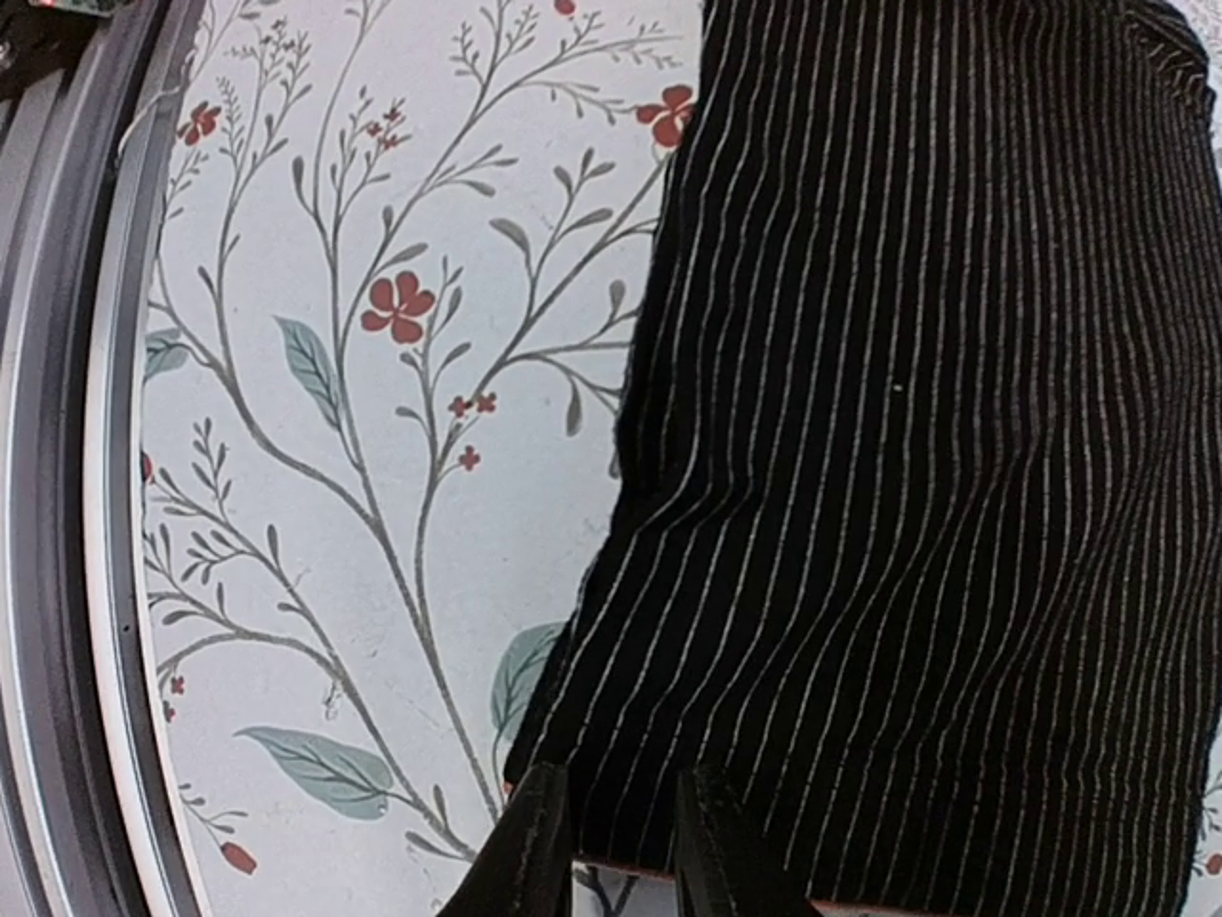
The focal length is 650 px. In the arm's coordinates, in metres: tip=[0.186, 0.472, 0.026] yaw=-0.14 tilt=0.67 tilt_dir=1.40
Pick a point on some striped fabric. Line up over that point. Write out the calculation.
Striped fabric: pixel (902, 583)
Spot straight below the gripper: (621, 765)
Offset right in the image ≈ 0.053 m
Offset up in the image ≈ 0.031 m
Image right, in the arm's axes = (cos(yaw), sin(yaw)) = (cos(-0.14), sin(-0.14)) = (0.990, -0.140)
Image up, in the arm's axes = (-sin(yaw), cos(yaw)) = (0.140, 0.990)
Move = offset right × image right + offset up × image up = 0.053 × (0.990, -0.140) + 0.031 × (0.140, 0.990) = (0.057, 0.023) m
Goal = tip + move = (0.186, 0.472) + (0.057, 0.023) = (0.243, 0.495) m
Distance to move = √(0.057² + 0.023²) = 0.061 m
Lined up already (within 0.02 m)? 0.061 ≥ 0.02, so no
